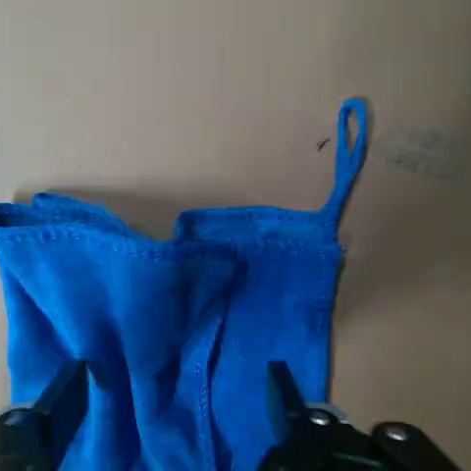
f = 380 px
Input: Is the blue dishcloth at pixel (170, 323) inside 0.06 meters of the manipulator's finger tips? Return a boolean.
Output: true
